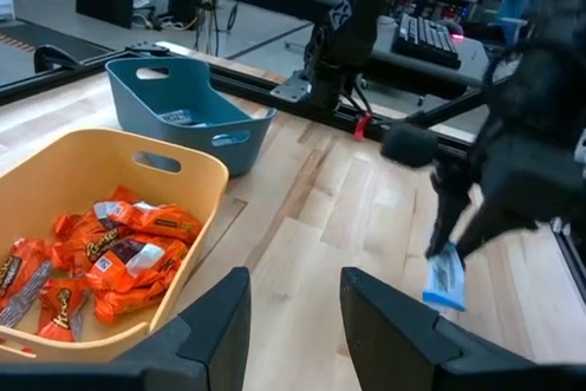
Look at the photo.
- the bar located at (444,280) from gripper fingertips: 25 cm
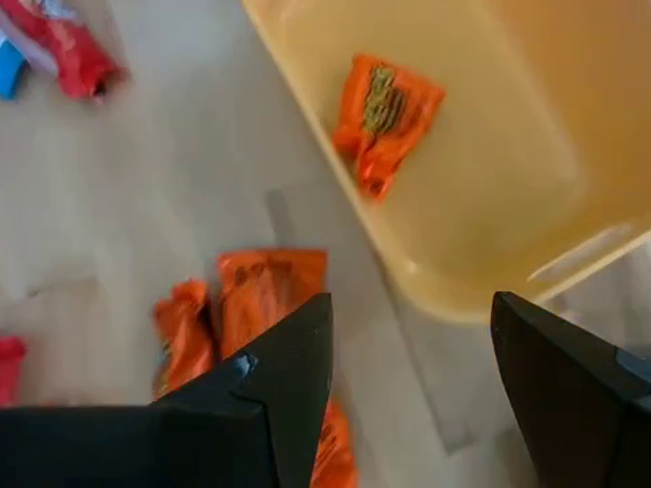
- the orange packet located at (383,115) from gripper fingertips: 13 cm
